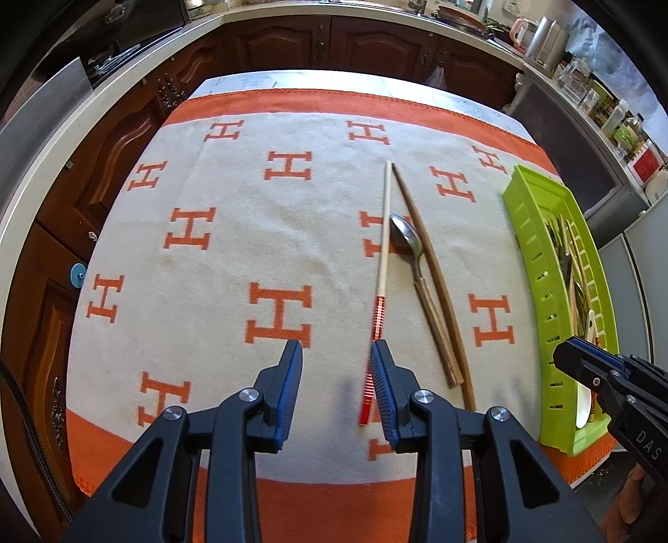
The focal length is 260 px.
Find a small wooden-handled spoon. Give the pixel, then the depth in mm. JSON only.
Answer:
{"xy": [433, 317], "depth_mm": 180}

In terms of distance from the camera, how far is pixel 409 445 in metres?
0.066

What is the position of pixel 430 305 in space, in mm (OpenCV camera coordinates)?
(74, 17, 183)

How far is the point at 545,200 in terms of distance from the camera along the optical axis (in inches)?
9.44

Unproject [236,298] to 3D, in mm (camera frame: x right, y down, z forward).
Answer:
(-70, 12, 180)

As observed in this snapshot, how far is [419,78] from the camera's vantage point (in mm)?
678

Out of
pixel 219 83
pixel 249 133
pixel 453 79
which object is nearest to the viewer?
pixel 249 133

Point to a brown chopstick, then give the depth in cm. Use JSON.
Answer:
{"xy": [434, 276], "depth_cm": 19.6}

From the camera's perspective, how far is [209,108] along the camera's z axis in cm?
27.8

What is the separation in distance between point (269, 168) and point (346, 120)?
0.126 meters

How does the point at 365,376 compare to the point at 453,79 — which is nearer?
the point at 365,376

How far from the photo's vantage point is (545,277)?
179 mm

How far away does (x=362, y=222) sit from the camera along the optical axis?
0.697 feet

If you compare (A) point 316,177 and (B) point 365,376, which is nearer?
(B) point 365,376

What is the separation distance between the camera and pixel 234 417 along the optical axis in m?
0.067

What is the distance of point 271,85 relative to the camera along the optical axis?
1.033ft

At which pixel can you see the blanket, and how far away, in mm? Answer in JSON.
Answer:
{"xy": [234, 259], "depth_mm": 191}

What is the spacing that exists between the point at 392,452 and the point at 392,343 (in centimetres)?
8.0

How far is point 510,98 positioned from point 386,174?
1029 millimetres

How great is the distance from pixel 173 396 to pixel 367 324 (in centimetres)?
15.4
